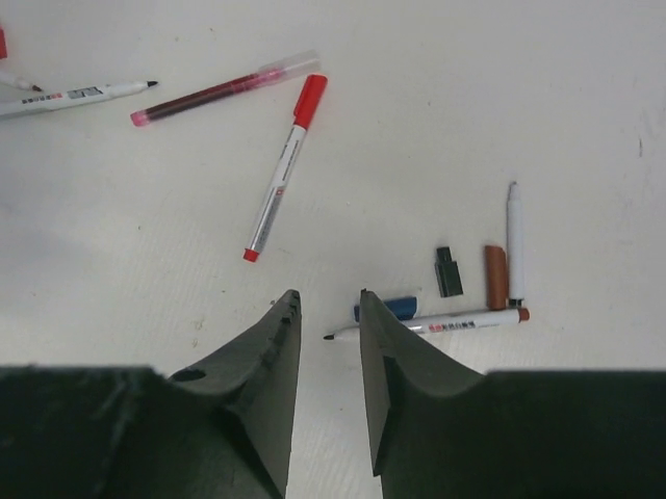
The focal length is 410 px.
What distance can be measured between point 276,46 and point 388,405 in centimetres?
29.4

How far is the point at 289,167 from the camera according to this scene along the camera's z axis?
0.282 meters

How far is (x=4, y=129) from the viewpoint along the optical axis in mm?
301

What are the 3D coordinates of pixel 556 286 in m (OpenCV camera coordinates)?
(0.149, 0.023, 0.271)

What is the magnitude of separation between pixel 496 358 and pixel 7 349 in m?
0.339

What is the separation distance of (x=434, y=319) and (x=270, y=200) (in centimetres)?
13.7

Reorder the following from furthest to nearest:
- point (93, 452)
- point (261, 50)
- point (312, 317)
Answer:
point (261, 50), point (312, 317), point (93, 452)

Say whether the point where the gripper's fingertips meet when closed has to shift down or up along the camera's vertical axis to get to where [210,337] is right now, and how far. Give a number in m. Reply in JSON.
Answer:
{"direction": "down", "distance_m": 0.041}

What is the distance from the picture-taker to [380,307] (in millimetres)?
121

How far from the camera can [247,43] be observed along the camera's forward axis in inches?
11.81

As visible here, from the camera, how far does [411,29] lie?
296mm

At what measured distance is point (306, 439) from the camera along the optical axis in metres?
0.268

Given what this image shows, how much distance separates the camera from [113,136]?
0.296 m

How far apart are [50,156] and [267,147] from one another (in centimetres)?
16.3

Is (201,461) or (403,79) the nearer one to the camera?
(201,461)

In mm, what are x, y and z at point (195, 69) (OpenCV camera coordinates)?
(-104, -137, 299)

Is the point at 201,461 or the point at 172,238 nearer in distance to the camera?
the point at 201,461

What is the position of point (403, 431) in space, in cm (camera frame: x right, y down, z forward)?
(1.0, 2.7, 6.0)

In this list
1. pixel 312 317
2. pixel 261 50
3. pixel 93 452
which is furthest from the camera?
pixel 261 50

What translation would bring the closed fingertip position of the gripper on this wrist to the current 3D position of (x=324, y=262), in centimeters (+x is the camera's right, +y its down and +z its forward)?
(-0.6, -1.1, 13.1)

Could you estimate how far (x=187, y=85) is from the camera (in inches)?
11.74

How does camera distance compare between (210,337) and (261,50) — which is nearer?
(210,337)

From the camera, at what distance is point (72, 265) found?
0.944 ft

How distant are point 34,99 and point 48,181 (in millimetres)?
61

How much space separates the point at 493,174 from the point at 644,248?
112 millimetres

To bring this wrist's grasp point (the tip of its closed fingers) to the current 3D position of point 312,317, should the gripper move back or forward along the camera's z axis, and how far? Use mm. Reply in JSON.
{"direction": "forward", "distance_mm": 127}

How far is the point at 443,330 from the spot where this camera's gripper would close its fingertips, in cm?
13.9
